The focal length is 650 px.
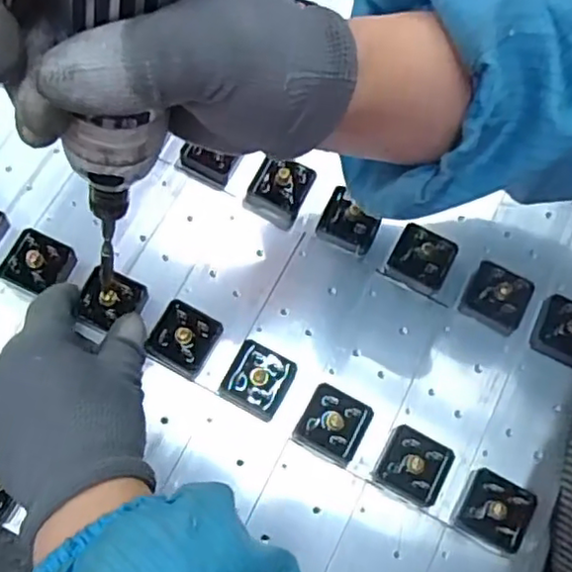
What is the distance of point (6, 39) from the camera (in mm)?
195

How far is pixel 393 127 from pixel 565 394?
219 mm

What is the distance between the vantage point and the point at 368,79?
10.12 inches

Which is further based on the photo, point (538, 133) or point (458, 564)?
point (458, 564)

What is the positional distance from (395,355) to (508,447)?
8.3 cm

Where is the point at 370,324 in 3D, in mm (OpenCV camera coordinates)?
(51, 24, 409)

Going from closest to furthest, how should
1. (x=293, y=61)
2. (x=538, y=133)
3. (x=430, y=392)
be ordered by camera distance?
(x=293, y=61) → (x=538, y=133) → (x=430, y=392)

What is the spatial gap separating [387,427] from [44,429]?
0.200 m

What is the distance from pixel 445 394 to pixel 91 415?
214mm

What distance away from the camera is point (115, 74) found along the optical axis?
7.32 inches

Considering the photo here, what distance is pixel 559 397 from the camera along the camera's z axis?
15.88 inches

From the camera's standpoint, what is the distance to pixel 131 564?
21.6 centimetres

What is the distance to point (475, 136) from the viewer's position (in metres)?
0.265

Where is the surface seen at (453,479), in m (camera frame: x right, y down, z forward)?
(0.096, 0.112, 0.380)

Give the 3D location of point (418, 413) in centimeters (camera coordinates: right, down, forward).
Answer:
(7.7, 7.6, 39.0)

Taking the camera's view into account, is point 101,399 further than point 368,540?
No

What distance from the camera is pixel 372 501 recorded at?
0.369 metres

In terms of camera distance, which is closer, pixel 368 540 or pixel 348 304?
pixel 368 540

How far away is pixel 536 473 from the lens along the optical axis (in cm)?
38.7

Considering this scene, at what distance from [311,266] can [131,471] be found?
0.622ft

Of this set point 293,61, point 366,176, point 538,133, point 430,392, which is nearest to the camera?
point 293,61

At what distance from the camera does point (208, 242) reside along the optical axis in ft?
1.363

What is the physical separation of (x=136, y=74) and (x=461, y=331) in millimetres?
284
